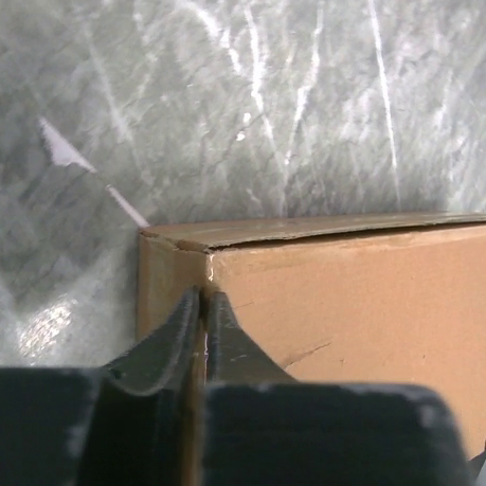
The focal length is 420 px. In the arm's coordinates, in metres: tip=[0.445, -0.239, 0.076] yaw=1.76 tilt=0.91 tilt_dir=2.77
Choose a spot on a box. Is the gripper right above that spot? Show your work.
Box: at (379, 299)
Going straight down, the gripper lands at: (165, 282)
Gap right in the picture ≈ 0.098 m
Gap up in the picture ≈ -0.014 m
Picture right, in the arm's axes = (cos(yaw), sin(yaw)) = (cos(1.76), sin(1.76)) = (-0.188, 0.982)
Picture up, in the arm's axes = (-sin(yaw), cos(yaw)) = (-0.982, -0.188)
Move = gap right × picture right + gap up × picture up = 0.098 × (-0.188, 0.982) + (-0.014) × (-0.982, -0.188) = (-0.005, 0.099) m
New position = tip + move = (0.445, -0.239) + (-0.005, 0.099) = (0.440, -0.140) m
Distance to move = √((-0.005)² + 0.099²) = 0.099 m
Lined up (within 0.02 m)? 0.099 ≥ 0.02, so no
